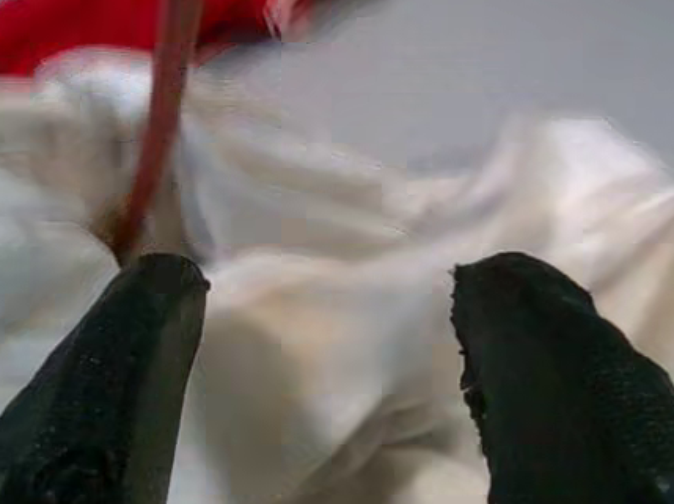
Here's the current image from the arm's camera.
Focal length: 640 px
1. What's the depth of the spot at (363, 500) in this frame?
~125 mm.
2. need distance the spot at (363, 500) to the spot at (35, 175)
~96 mm.
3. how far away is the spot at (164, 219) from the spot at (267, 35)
~224 mm.
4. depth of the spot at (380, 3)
~351 mm.
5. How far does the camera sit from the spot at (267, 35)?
~338 mm.
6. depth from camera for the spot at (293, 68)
~304 mm.
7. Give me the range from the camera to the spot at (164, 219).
~144 mm.
